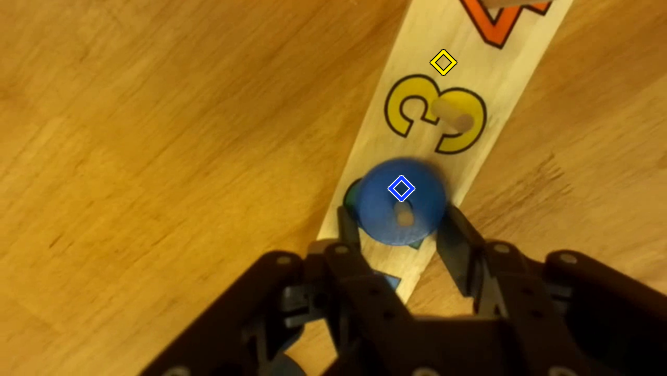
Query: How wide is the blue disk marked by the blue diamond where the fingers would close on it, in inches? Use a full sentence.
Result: The physical width of the blue disk marked by the blue diamond comes out to 1.6 inches.
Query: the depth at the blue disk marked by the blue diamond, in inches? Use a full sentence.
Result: Looking through the camera, the blue disk marked by the blue diamond is about 6.4 inches away.
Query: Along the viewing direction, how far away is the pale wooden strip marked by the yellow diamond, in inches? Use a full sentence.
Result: The range from the camera to the pale wooden strip marked by the yellow diamond is 6.1 inches.
